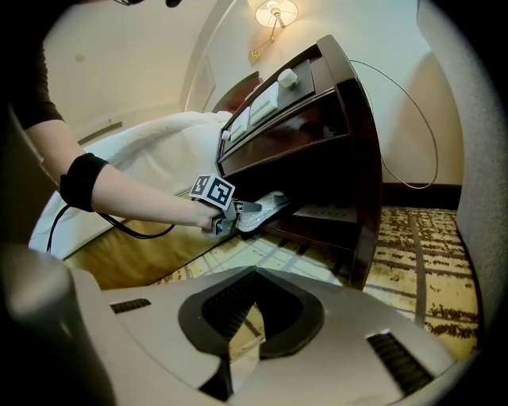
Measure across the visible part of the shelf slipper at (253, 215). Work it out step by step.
Actual size ≈ 19.3 cm
Edges: (237, 228), (283, 194)
Size in pixels = √((283 - 237)² + (228 - 194)²) = 57 px
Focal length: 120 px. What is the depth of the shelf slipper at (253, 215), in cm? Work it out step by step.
Distance from the camera = focal length × actual size / size in pixels = 120 × 19.3 / 57 = 40.6 cm
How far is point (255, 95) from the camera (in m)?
0.262
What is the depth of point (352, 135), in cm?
11.1
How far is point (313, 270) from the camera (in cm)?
28.0
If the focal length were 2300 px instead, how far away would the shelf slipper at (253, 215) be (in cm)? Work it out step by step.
Distance from the camera = focal length × actual size / size in pixels = 2300 × 19.3 / 57 = 778.8 cm
